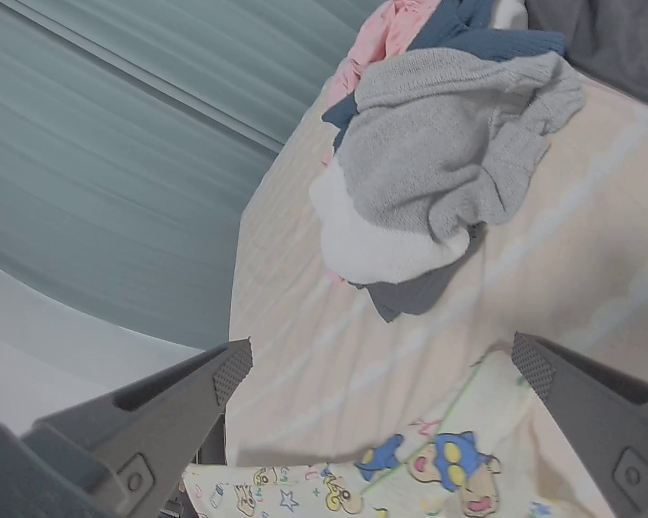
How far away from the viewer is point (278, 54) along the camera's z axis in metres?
0.957

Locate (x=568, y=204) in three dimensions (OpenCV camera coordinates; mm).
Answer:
(164, -30, 142)

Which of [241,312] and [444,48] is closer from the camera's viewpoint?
[444,48]

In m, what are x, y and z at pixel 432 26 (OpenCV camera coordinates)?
(0.089, -0.199, 0.177)

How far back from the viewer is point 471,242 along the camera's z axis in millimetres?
208

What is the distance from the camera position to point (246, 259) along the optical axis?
853 mm

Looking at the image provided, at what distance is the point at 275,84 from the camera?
1036 millimetres

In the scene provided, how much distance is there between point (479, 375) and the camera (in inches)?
6.78

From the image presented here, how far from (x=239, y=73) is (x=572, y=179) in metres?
1.215

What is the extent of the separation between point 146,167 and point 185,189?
8.40 inches

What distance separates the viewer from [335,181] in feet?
0.738

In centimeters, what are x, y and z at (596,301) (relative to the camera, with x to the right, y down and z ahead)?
(15.3, 3.3, 11.7)

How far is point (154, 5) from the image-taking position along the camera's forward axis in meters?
0.736

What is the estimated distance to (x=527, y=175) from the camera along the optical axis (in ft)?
0.549

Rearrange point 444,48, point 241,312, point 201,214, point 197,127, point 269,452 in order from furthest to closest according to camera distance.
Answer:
point 201,214 → point 197,127 → point 241,312 → point 269,452 → point 444,48

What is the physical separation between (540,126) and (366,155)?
0.139 m

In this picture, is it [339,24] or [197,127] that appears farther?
[197,127]

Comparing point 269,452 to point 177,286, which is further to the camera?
point 177,286

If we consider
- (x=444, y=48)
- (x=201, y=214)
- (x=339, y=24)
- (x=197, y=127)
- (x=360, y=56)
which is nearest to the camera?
(x=444, y=48)

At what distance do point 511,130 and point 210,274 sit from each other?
173.3 centimetres

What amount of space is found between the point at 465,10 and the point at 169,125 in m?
1.278

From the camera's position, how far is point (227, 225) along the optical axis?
1.485m

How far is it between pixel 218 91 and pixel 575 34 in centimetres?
121.4
